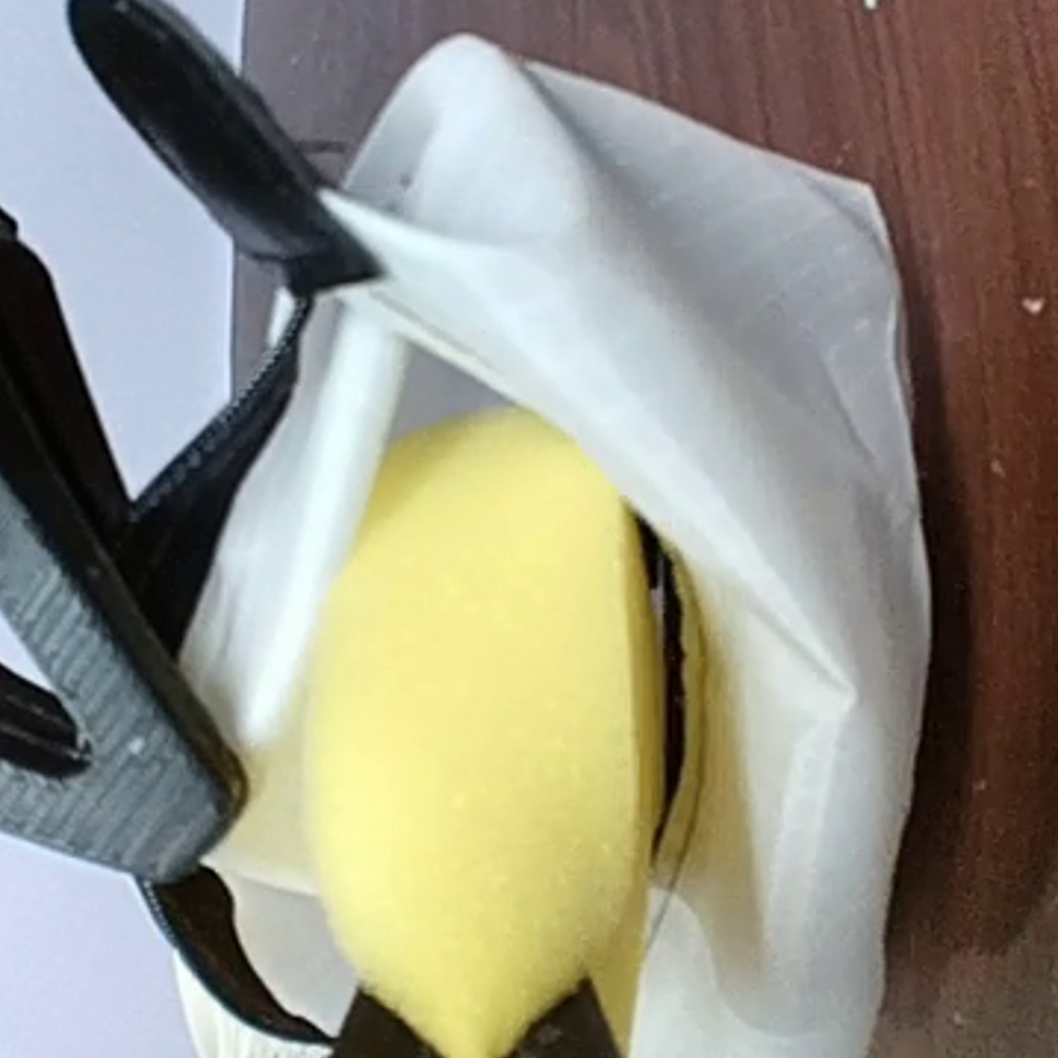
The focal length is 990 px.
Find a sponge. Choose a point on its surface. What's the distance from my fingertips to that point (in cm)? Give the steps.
Where the fingertips would meet: at (474, 921), depth ~ 9.3 cm
Sponge: at (481, 717), depth ~ 8.3 cm
Ahead = object depth - fingertip depth = 8.3 - 9.3 = -1.0 cm
Right of the fingertips ~ 0.0 cm
Down from the fingertips ~ -2.6 cm
Distance = sqrt(ahead**2 + right**2 + down**2) = sqrt((-1.0)**2 + 0.0**2 + (-2.6)**2) = 2.8 cm
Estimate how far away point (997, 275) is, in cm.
15.9
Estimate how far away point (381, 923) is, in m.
0.072
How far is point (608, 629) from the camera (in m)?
0.088
